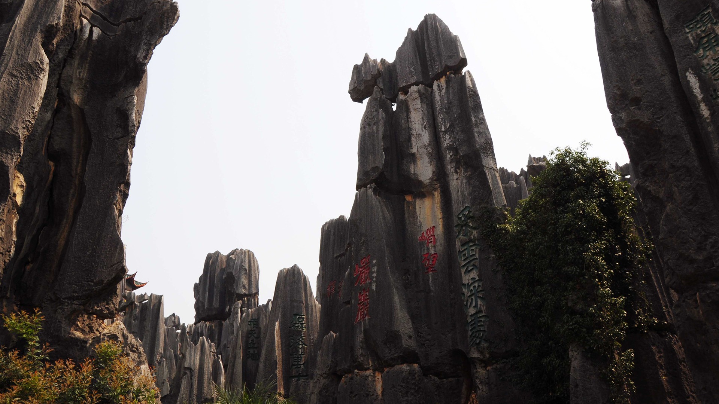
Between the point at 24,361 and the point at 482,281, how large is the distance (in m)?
9.00

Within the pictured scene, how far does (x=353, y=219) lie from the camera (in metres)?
15.0

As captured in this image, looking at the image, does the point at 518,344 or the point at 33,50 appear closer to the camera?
the point at 33,50

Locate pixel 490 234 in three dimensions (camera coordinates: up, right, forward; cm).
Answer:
(-74, 301, 1226)

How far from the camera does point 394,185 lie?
14.9 meters

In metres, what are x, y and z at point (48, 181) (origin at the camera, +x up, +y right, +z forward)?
(0.34, -5.26, 9.03)

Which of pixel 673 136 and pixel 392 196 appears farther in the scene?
pixel 392 196

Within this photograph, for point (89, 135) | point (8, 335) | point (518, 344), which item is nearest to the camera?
point (8, 335)

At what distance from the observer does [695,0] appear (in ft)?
29.2

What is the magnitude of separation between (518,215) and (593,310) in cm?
306

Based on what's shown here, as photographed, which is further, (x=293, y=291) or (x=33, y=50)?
(x=293, y=291)

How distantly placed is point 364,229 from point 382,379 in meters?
3.91

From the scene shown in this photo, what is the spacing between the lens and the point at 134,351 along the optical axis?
8.82m

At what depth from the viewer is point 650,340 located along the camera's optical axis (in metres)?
9.52

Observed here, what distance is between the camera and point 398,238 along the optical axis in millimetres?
14172

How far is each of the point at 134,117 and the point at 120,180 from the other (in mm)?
1219

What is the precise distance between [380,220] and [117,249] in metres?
7.03

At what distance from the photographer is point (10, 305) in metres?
8.09

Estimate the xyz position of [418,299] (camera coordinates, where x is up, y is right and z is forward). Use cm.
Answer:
(-243, 148, 1327)

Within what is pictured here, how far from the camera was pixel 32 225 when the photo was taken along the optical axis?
855cm

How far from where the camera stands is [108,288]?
28.2 ft

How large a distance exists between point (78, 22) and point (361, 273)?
857cm

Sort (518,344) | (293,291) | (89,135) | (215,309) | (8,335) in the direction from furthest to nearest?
(215,309) → (293,291) → (518,344) → (89,135) → (8,335)
